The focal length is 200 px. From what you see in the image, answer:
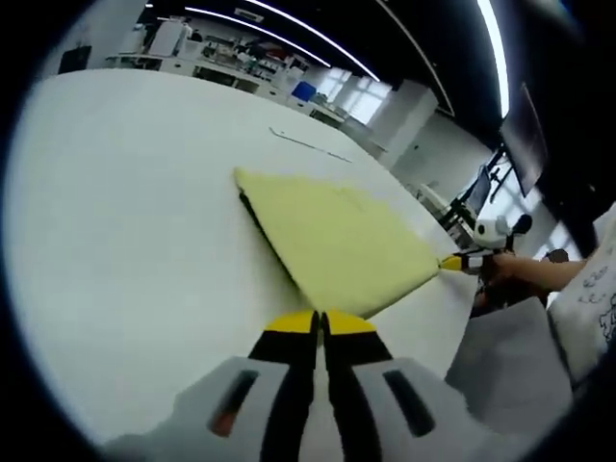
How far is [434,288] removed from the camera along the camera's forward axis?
32.0 centimetres

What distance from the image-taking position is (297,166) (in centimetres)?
38.0

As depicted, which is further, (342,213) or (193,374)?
(342,213)

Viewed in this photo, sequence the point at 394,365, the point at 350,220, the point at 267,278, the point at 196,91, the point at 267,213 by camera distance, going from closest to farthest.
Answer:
the point at 394,365 → the point at 267,278 → the point at 267,213 → the point at 350,220 → the point at 196,91

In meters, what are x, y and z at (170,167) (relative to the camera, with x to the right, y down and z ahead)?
(-0.171, -0.068, 0.185)

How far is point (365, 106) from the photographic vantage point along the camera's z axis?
5.236 meters

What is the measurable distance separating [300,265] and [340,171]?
0.377 meters

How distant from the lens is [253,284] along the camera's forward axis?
15.1cm

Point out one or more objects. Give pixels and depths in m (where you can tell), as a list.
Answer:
- white bench (125, 221)
- yellow garment (337, 241): 0.242 m

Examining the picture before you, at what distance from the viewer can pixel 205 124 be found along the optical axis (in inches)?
12.37

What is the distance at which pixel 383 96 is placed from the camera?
4.861 m

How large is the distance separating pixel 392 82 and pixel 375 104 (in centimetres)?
93.4

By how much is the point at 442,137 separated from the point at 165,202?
583.0 cm

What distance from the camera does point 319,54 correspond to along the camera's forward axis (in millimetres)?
5058

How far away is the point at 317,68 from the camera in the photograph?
612.9 centimetres

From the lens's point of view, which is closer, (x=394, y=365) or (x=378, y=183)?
(x=394, y=365)

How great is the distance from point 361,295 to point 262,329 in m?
0.105

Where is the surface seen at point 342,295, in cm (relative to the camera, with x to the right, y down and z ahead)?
(2.3, 6.2, 17.6)
